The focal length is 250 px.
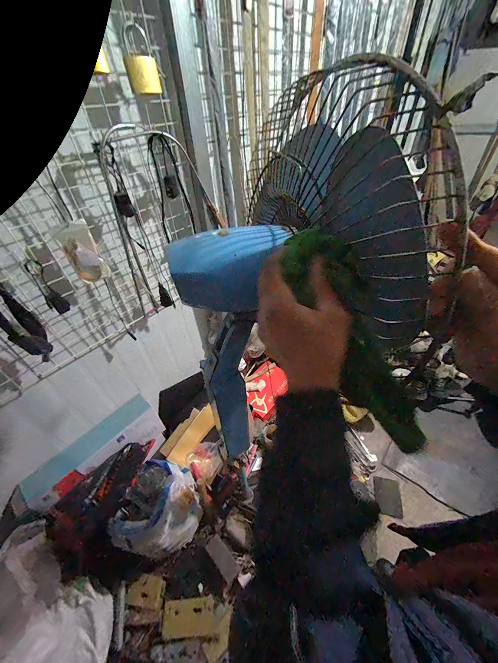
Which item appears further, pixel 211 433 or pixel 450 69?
pixel 450 69

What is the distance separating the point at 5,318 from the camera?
0.54 meters

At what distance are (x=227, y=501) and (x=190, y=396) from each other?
0.47m

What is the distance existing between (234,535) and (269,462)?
1.342 feet

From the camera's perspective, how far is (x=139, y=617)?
2.749 ft

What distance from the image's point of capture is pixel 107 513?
0.82 m

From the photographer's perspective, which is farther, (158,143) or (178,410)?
(178,410)

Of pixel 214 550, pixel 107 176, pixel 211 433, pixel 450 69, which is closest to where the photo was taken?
pixel 107 176

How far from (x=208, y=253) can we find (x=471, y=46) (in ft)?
8.49

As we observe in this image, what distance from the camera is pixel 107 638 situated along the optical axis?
793mm

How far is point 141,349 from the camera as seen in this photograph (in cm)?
95.8

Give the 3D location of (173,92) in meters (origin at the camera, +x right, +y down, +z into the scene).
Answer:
(-0.178, -0.563, 0.592)

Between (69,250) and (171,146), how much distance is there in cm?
37.1

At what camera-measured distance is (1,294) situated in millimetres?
517

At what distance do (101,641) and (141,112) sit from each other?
150.1 centimetres

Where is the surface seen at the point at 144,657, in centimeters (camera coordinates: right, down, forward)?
(-32.3, 100.9, 78.0)

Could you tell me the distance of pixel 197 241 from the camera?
331 mm

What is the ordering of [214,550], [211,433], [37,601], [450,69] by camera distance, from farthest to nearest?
[450,69]
[211,433]
[214,550]
[37,601]

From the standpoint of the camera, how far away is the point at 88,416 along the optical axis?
2.891 ft

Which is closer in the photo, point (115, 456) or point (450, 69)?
point (115, 456)

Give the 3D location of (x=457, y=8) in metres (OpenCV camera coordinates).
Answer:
(1.133, -1.762, 1.373)

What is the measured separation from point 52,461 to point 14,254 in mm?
679

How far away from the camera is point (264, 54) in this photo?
733 millimetres
